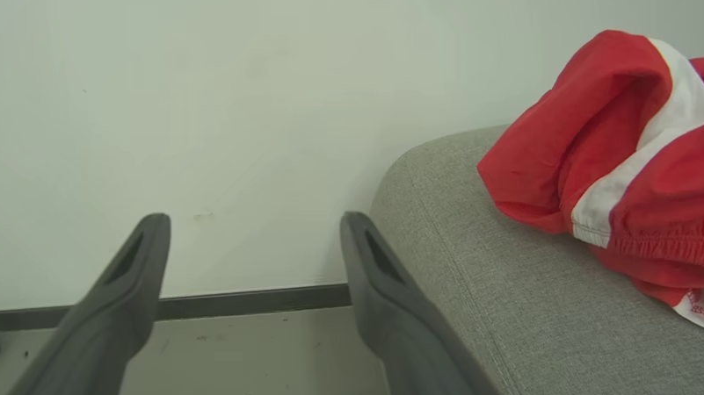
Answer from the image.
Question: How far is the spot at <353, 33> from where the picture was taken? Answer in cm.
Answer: 50.0 centimeters.

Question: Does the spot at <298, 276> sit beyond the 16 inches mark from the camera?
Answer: Yes.

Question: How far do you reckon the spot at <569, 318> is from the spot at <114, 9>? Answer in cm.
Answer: 51.5 centimeters.

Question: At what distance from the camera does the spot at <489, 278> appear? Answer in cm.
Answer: 32.4 centimeters.

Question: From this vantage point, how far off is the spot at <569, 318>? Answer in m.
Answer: 0.282 meters.

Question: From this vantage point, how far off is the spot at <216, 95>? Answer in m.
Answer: 0.516 meters.

